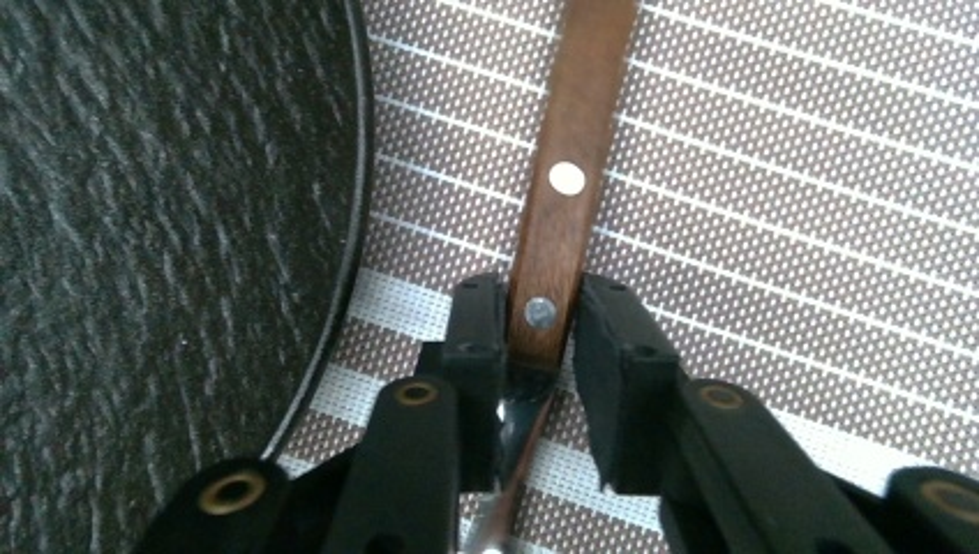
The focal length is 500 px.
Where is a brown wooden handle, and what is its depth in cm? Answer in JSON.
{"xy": [589, 63], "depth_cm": 8.8}
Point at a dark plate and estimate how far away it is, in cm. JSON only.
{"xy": [185, 109], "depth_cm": 10.7}
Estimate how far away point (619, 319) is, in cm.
7.9
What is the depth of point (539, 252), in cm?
9.0
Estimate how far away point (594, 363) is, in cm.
8.2
